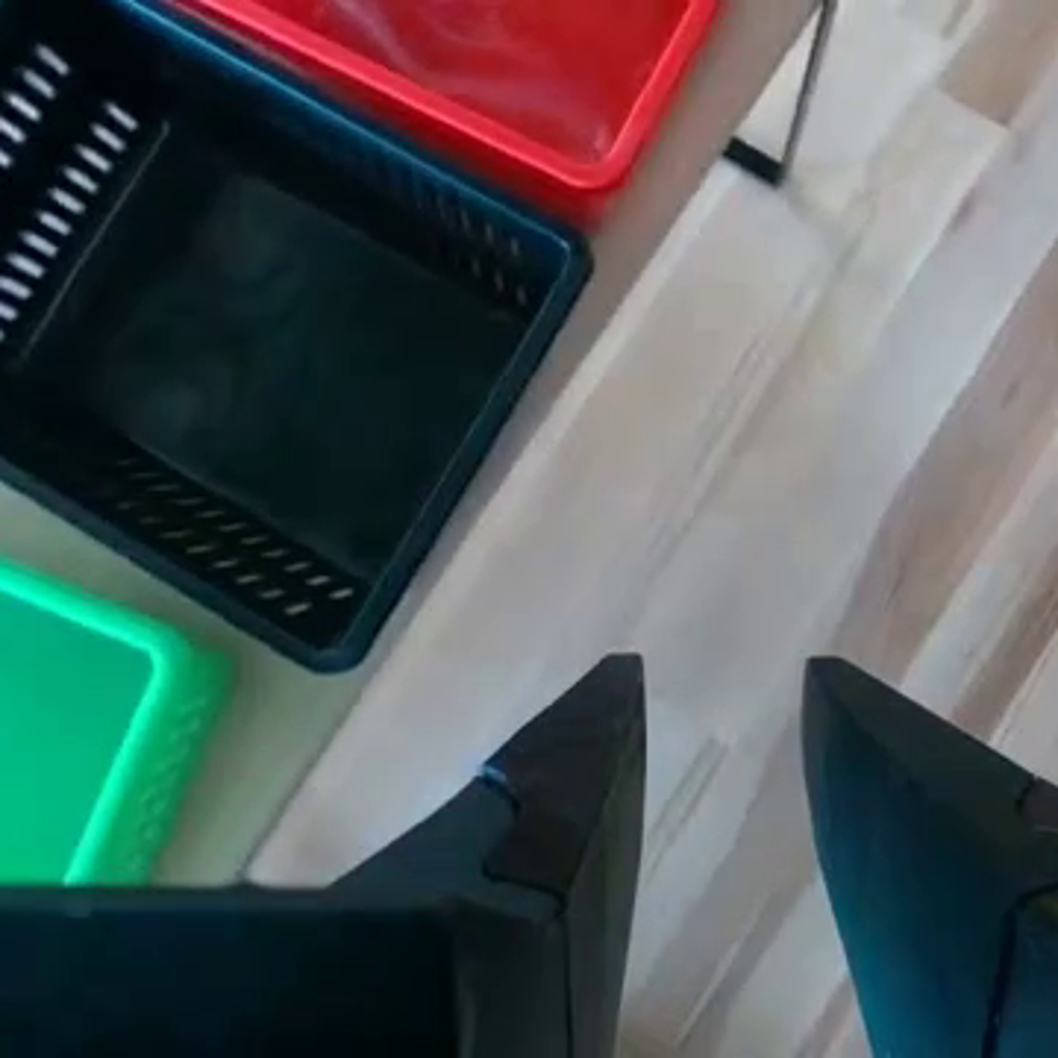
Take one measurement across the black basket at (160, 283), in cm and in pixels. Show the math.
Real size ≈ 11.5 cm
Opposite edges: (56, 510), (310, 94)
Size in the image = √((310 − 56)² + (510 − 94)²) = 487 px
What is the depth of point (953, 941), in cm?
6.8
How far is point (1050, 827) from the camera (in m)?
0.07
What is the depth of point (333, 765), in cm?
40.7
